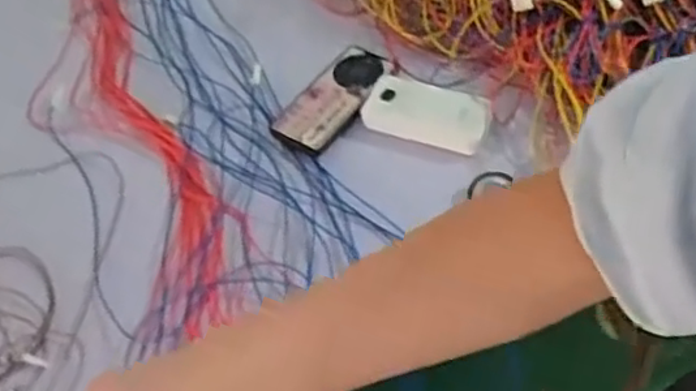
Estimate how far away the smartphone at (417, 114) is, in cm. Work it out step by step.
Edges: (367, 97), (487, 129)
Actual size across the line of sight ≈ 14.4 cm
Size in the image = sqrt((487 - 367)^2 + (129 - 97)^2) = 124 px
Focal length ≈ 750 px
Distance from the camera = focal length * actual size / size in the image = 750 * 14.4 / 124 = 87.1 cm
